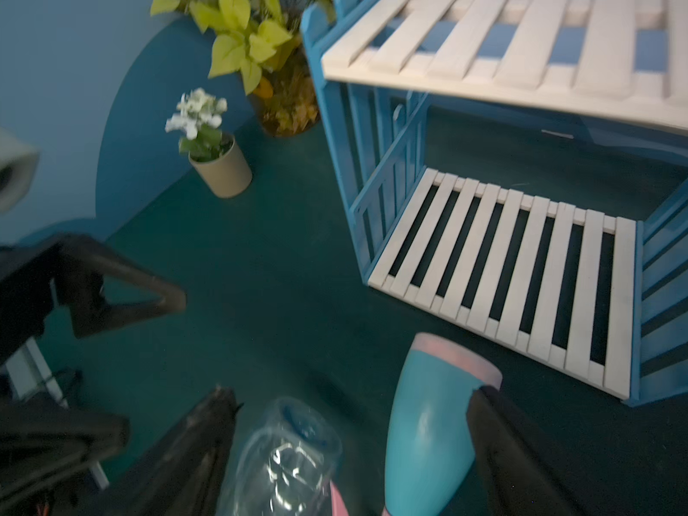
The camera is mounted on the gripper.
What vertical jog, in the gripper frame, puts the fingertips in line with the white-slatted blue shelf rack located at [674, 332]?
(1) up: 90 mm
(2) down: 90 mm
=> 2
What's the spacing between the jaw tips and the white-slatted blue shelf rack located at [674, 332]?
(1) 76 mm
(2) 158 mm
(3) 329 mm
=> 3
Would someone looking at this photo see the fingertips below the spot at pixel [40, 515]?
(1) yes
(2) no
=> 2
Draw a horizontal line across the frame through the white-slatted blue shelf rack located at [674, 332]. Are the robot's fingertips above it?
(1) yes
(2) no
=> 2
